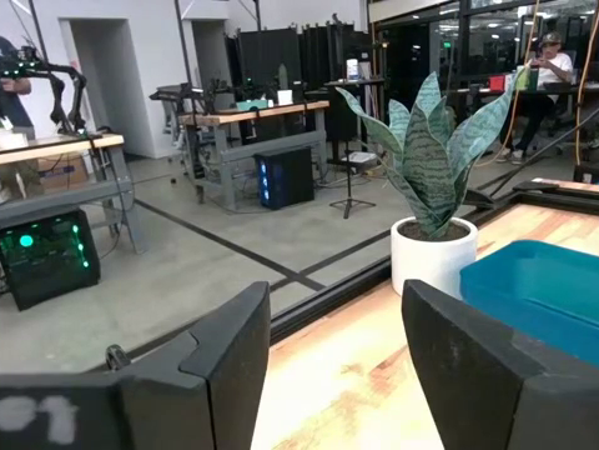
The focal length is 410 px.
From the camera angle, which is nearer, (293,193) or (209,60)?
(293,193)

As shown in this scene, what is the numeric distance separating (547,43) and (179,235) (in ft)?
11.812

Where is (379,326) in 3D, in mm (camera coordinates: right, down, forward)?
(83, 105, 415)

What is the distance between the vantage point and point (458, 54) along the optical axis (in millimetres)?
4202

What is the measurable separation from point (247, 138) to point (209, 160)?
1.482 ft

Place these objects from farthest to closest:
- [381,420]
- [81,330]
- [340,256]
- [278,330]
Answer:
[340,256]
[81,330]
[278,330]
[381,420]

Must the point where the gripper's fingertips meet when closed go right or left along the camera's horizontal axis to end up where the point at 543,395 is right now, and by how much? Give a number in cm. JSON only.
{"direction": "right", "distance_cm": 2.2}

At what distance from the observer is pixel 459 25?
414.1 cm

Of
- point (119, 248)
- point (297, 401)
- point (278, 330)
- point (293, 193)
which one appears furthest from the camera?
point (293, 193)

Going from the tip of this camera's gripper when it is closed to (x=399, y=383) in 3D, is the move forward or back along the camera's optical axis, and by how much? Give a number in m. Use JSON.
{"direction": "forward", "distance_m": 0.229}

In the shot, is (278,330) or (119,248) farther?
(119,248)

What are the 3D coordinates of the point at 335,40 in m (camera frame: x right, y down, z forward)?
(0.337, -1.745, 3.833)

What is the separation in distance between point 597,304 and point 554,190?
41.3 centimetres

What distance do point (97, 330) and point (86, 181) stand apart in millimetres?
1072

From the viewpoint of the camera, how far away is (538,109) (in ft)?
11.385

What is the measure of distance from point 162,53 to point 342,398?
5.198m

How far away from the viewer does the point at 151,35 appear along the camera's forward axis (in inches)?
182.90

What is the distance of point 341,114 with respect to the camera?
4.232 meters

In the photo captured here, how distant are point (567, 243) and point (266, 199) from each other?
3258mm

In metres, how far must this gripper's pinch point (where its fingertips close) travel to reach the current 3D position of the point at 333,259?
2.492

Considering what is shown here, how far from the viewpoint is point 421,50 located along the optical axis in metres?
4.422

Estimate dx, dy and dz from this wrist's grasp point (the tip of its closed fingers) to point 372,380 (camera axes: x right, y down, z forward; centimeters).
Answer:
(5.1, 11.3, 23.5)

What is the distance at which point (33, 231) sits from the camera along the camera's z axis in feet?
7.442

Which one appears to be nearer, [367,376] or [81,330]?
[367,376]

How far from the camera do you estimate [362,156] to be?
12.506ft

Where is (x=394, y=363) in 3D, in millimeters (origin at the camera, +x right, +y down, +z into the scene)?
(86, 125, 362)

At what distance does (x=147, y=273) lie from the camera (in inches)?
103.76
